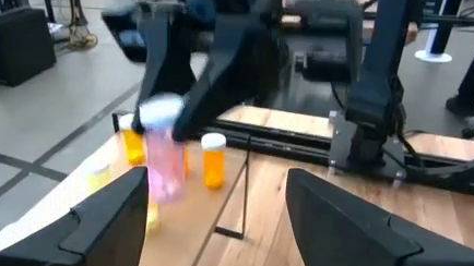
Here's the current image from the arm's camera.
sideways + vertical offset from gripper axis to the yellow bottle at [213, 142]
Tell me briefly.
Move the gripper 0.5 inches right and 3.7 inches down.
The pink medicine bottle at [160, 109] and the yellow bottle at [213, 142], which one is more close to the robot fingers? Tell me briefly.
Should be the pink medicine bottle.
